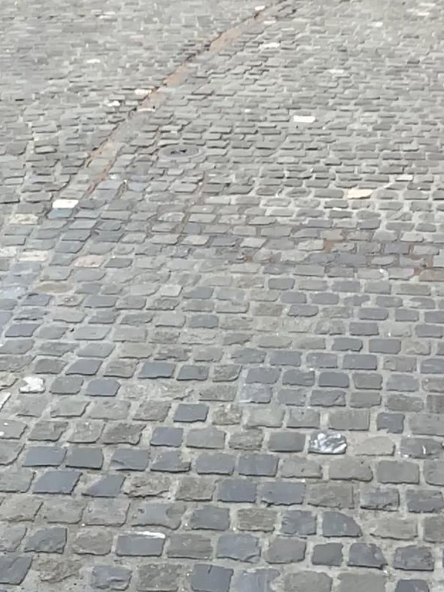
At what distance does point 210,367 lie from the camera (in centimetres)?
327

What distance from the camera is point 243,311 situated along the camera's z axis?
3.60 meters

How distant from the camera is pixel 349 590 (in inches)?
92.5

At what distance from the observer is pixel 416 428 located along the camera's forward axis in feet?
9.60

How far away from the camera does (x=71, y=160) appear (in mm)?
5004

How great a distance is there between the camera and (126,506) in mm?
2651

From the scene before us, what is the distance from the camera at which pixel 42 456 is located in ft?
9.37

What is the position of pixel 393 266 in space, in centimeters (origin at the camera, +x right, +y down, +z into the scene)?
(57, -10, 388)

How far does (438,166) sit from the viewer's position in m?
4.79

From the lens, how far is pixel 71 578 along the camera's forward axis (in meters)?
2.41
